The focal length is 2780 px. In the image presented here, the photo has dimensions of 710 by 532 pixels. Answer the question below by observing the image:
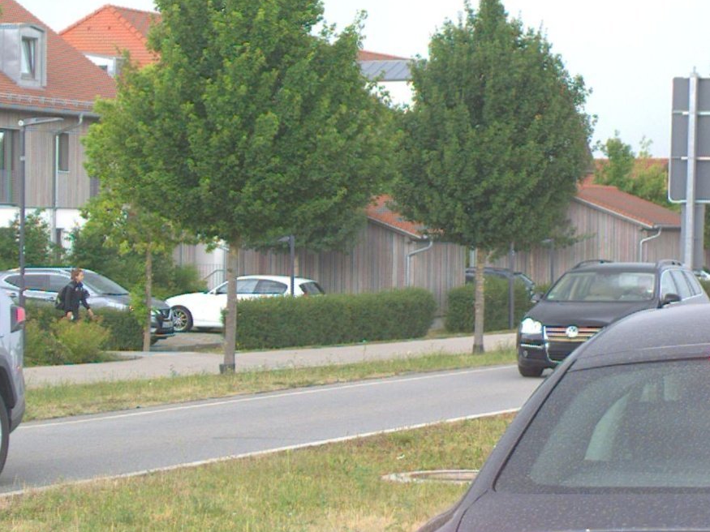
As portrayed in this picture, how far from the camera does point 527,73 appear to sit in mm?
51958

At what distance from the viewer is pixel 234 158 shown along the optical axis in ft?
133

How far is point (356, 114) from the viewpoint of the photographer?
134 ft

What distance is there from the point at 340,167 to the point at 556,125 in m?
12.1

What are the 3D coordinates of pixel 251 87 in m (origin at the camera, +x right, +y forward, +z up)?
(-1.50, 40.41, 2.57)

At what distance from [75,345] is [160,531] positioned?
3307 centimetres

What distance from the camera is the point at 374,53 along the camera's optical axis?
41.0 m

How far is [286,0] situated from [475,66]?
1199 cm

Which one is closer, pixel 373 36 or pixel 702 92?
pixel 373 36

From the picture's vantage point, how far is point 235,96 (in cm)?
4015

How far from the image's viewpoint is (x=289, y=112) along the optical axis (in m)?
40.7

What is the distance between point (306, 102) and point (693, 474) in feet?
116

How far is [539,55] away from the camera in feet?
171

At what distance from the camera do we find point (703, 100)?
6291 cm

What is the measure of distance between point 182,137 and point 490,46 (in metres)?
12.9

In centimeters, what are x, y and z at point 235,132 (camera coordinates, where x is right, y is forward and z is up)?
(-174, 4042, 193)

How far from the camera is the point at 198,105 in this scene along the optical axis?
40508 millimetres

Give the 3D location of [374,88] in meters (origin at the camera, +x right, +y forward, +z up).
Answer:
(0.29, 41.29, 2.62)

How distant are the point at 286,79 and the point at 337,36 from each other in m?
1.88
